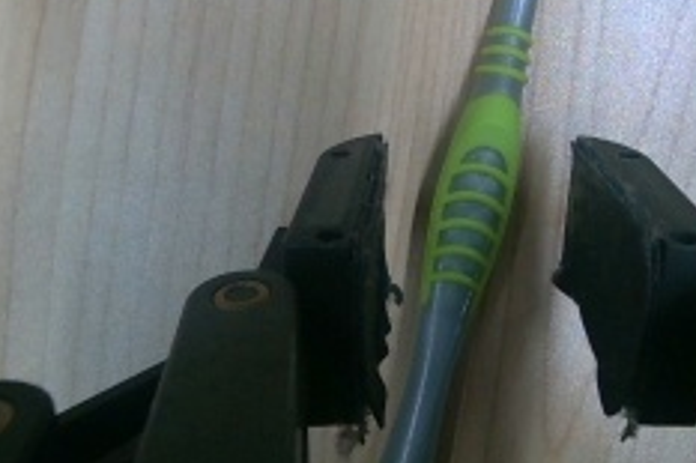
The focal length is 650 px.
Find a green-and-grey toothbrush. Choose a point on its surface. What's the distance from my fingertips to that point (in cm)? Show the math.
Where the fingertips would meet: pixel (476, 208), depth ≈ 11.2 cm
Green-and-grey toothbrush: pixel (476, 180), depth ≈ 10.6 cm
Ahead = object depth - fingertip depth = 10.6 - 11.2 = -0.6 cm
Right of the fingertips ≈ -0.1 cm
Down from the fingertips ≈ -0.5 cm
Total distance = √(ahead² + right² + down²) = √((-0.6)² + (-0.1)² + (-0.5)²) = 0.8 cm
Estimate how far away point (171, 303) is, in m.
0.12
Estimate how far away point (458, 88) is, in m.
0.12
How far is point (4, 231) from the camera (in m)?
0.12
